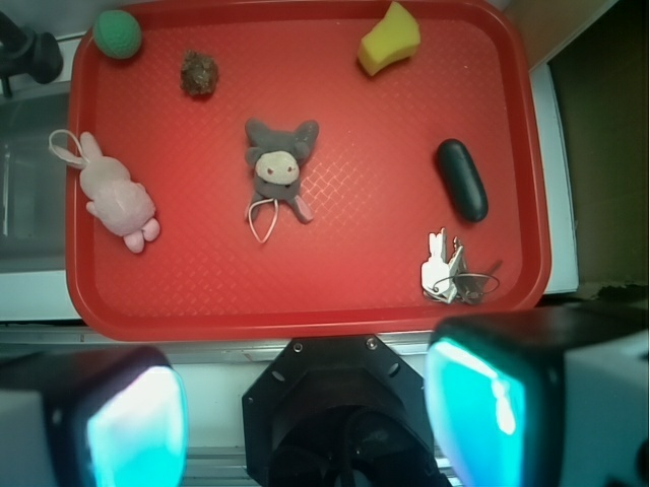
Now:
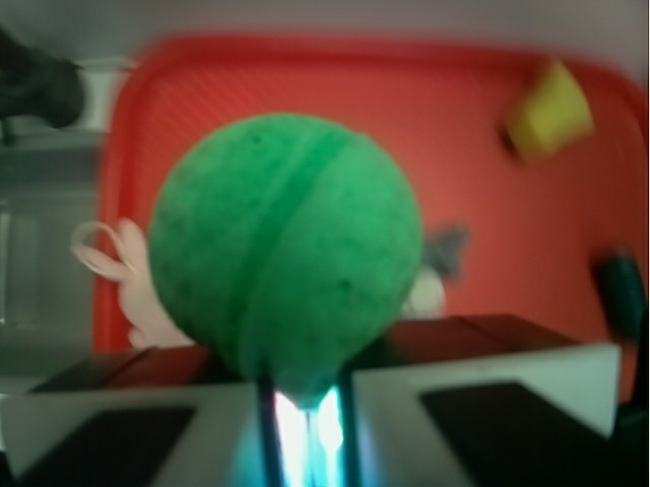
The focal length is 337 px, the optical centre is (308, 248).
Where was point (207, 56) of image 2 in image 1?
[141, 23]
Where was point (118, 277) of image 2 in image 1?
[79, 164]
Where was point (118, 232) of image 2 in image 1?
[79, 140]
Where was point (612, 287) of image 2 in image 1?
[446, 166]
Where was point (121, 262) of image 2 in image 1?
[81, 157]
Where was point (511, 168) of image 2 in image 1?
[364, 85]
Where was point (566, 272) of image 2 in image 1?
[410, 159]
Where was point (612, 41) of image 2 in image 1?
out of view
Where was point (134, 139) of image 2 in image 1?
[92, 83]
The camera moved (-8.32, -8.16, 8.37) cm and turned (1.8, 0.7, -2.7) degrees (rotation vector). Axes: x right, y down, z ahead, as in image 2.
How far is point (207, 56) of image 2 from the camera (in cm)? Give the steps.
In image 1: (141, 23)
Lens distortion: too large to triangulate
Estimated depth ≈ 21.5 cm
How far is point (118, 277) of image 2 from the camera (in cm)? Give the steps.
In image 1: (79, 164)
Lens distortion: too large to triangulate
Estimated depth ≈ 17.0 cm
